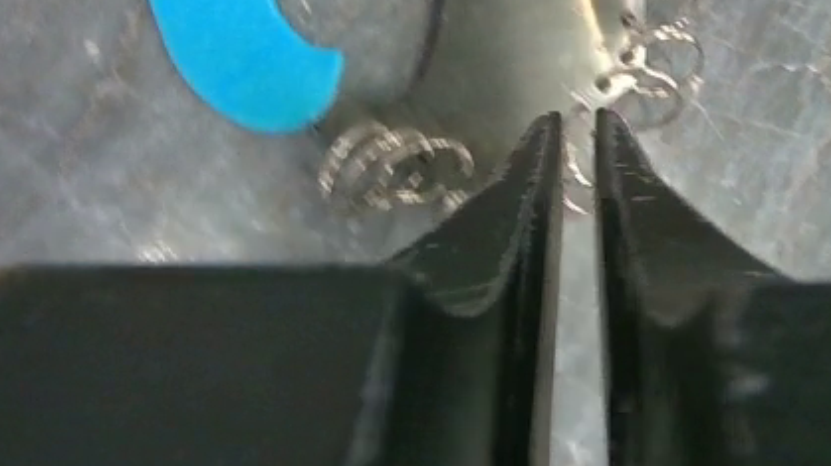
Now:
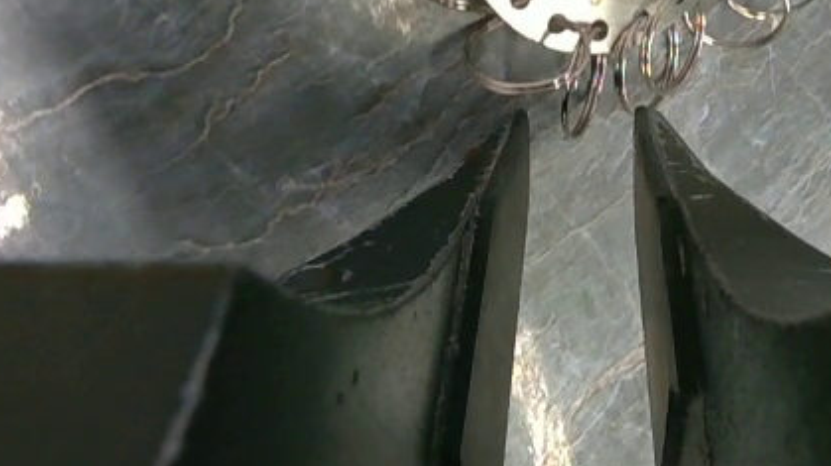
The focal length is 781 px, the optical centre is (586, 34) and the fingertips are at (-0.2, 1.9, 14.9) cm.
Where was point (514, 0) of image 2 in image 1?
[456, 173]
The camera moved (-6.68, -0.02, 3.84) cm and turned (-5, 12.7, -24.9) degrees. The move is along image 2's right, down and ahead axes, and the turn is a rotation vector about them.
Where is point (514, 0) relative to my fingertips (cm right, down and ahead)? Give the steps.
In image 1: (456, 173)
Lens distortion: small
Without the rotation = (456, 173) rotated by (5, -12.7, 24.9) degrees = (240, 3)
Parallax in x = 240 - 514 = -274 px
Pixels from centre = 240 - 586 = -346 px
Depth = (focal length * move right - pixels from centre * move ahead) / parallax = (781 * (-6.68) - (-346) * 3.84) / (-274) = (-5217.08 - (-1328.64)) / (-274) = -3888.44 / (-274) = 14.2 cm
Right of the camera = (x - centre x) * depth / focal length = (514 - 586) * 14.2 / 781 = -1.3 cm
Down from the camera = (y - centre y) * depth / focal length = (0 - 34) * 14.2 / 781 = -0.6 cm
From the fingertips = (right, down, depth) - fingertips = (-1.3, -0.6, 14.2) - (-0.2, 1.9, 14.9) = (-1.1, -2.5, -0.7) cm
Between the fingers? no
